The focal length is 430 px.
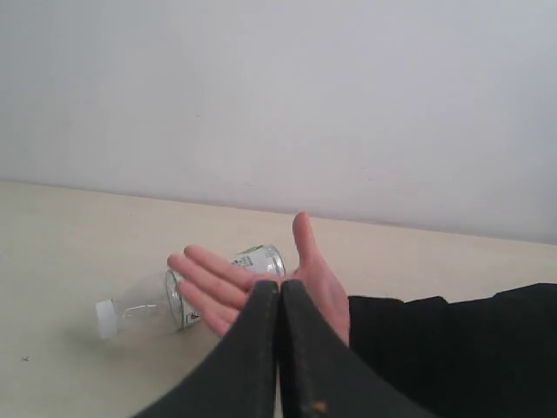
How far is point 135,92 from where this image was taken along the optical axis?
0.714 m

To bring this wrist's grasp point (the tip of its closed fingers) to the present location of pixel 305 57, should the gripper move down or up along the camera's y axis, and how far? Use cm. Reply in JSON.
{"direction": "up", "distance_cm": 23.7}

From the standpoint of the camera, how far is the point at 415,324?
357mm

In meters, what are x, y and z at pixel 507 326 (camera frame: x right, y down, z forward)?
(0.184, 0.107, 0.346)

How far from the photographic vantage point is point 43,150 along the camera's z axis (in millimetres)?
787

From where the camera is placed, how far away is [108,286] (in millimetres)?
567

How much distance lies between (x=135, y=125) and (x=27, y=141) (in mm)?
212

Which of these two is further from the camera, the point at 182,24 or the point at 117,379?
the point at 182,24

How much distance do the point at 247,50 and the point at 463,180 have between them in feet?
1.349

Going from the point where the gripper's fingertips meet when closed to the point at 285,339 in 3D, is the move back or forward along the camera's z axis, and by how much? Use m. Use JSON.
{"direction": "back", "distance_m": 0.026}

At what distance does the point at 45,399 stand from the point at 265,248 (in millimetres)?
276

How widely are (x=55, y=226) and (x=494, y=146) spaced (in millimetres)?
707

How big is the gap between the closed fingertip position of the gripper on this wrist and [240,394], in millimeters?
54

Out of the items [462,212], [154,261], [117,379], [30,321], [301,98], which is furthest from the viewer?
[462,212]

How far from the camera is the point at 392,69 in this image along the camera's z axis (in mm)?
644

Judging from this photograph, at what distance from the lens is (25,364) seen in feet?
1.473

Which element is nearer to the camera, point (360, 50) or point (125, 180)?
point (360, 50)

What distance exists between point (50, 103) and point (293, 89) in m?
0.420

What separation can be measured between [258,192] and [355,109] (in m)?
0.226

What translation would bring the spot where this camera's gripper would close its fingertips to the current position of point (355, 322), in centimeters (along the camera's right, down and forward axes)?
(6.2, 7.2, 22.9)

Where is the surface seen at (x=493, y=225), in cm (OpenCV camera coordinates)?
(37.9, 5.9, 75.7)

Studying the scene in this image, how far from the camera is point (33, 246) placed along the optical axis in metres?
0.634

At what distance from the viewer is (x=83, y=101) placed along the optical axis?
0.733 m

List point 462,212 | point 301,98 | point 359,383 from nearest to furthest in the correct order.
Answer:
point 359,383 < point 301,98 < point 462,212

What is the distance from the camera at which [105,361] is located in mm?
458

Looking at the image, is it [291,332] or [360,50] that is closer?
[291,332]

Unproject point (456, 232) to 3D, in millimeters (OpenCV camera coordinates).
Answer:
(320, 72, 769)
